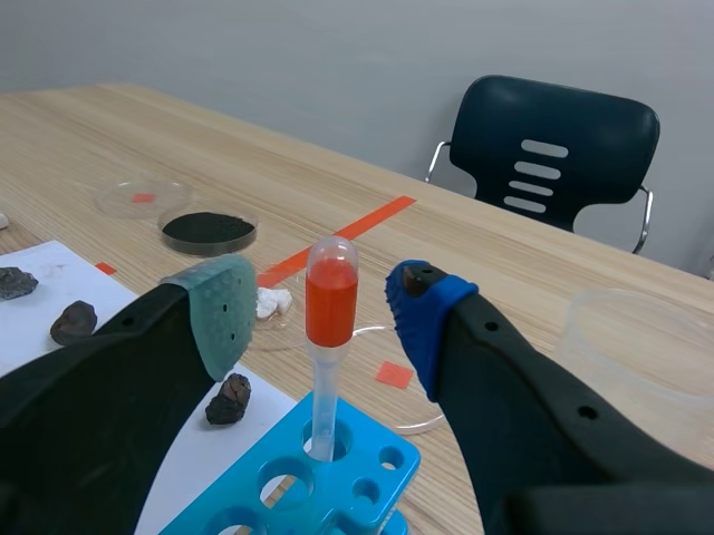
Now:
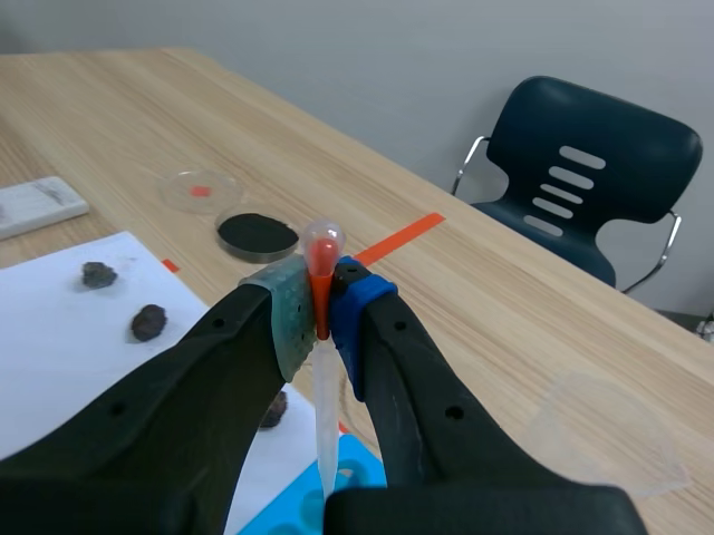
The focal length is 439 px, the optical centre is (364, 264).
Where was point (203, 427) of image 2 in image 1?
on the gripper
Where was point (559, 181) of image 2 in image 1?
[526, 175]
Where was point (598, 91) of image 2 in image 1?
[548, 83]
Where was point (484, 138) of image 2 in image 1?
[445, 143]
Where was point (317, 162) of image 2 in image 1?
[272, 164]
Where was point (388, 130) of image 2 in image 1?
[349, 152]
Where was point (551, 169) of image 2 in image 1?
[517, 165]
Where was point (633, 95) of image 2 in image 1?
[581, 82]
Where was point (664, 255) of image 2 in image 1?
[644, 231]
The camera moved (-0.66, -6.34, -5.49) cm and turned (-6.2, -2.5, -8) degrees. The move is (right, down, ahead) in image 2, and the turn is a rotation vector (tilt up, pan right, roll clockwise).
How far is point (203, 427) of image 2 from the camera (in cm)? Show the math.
Same point in image 1: it moves with the camera, so can't triangulate
Depth by eye ≈ 7.5 cm
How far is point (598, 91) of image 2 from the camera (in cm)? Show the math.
Same point in image 1: (548, 83)
Lens distortion: small
Without the rotation = (548, 83) rotated by (6.2, 2.5, 8) degrees = (610, 52)
Disparity in y = 52 − 91 = -39 px
Pixels from centre = 52 − 264 = -212 px
Depth = (focal length × move down − pixels from centre × move ahead) / disparity = (439 × (-6.34) − (-212) × (-5.49)) / (-39) = (-2783.26 − 1163.88) / (-39) = -3947.14 / (-39) = 101.2 cm
